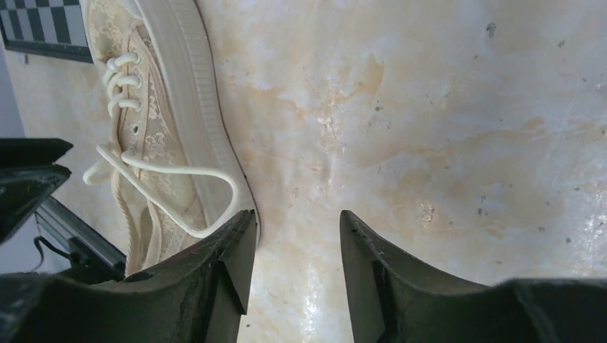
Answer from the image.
<question>The chessboard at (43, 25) — depth?</question>
<answer>Roughly 34.8 cm.</answer>
<question>Project the fingertip-to-shoe vector onto the approach axis: how long is it?</question>
<answer>Roughly 5.4 cm.</answer>
<question>Where's the shoe relative to the claw, left or right?</question>
<answer>Left.</answer>
<question>Based on this wrist cam shot, is the chessboard left of where the TCP is now?</question>
<answer>Yes.</answer>
